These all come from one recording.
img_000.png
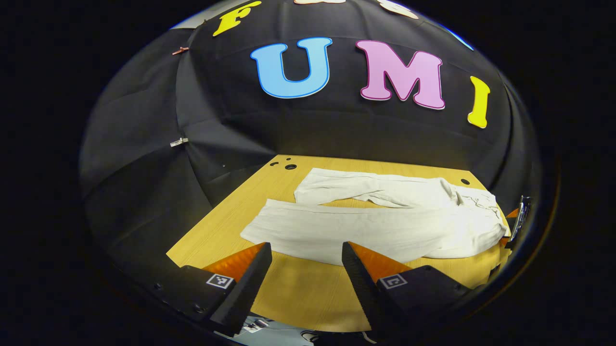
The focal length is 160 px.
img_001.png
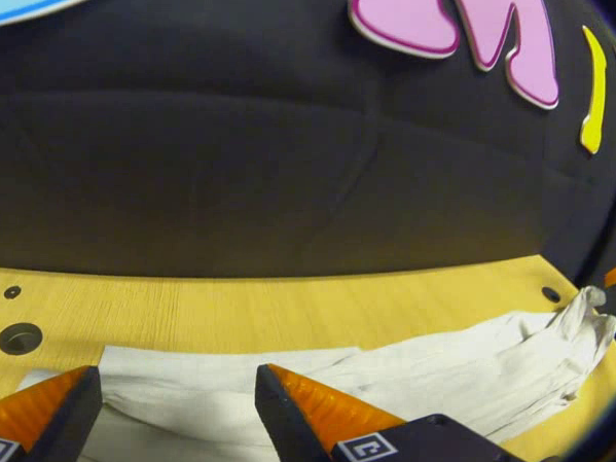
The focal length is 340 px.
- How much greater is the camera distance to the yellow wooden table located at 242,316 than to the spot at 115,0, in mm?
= 229
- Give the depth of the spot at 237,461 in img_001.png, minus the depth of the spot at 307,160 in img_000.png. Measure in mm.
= -558
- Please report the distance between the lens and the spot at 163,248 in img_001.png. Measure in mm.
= 335
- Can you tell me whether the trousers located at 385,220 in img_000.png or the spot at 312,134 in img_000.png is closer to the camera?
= trousers located at 385,220 in img_000.png
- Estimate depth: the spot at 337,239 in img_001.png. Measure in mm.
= 393
